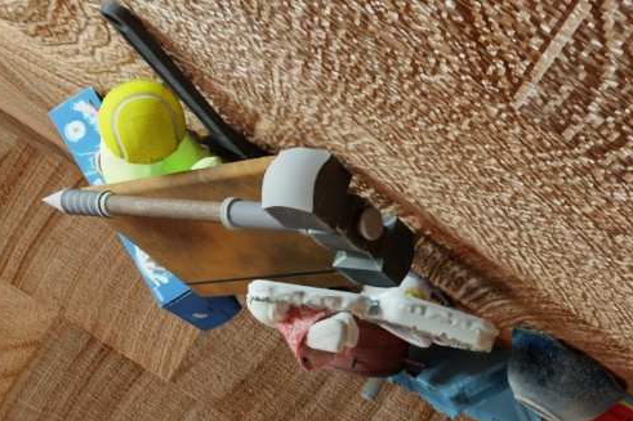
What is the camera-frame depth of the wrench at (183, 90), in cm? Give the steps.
Opposite edges: (100, 6), (246, 159)
Actual size across the line of sight ~ 15.2 cm
Size in the image = sqrt((246 - 100)**2 + (159 - 6)**2) = 211 px
Focal length ~ 1180 px
Depth = focal length * actual size / size in the image = 1180 * 15.2 / 211 = 85.0 cm
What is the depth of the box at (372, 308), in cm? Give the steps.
Opposite edges: (247, 293), (496, 328)
Actual size across the line of sight ~ 19.9 cm
Size in the image = sqrt((496 - 247)**2 + (328 - 293)**2) = 251 px
Depth = focal length * actual size / size in the image = 1180 * 19.9 / 251 = 93.6 cm
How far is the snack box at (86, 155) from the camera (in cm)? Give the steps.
Opposite edges: (64, 102), (213, 328)
Actual size across the line of sight ~ 28.7 cm
Size in the image = sqrt((213 - 64)**2 + (328 - 102)**2) = 271 px
Depth = focal length * actual size / size in the image = 1180 * 28.7 / 271 = 125.0 cm
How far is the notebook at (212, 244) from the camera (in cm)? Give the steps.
Opposite edges: (109, 220), (363, 202)
Actual size across the line of sight ~ 20.9 cm
Size in the image = sqrt((363 - 109)**2 + (220 - 202)**2) = 255 px
Depth = focal length * actual size / size in the image = 1180 * 20.9 / 255 = 96.7 cm
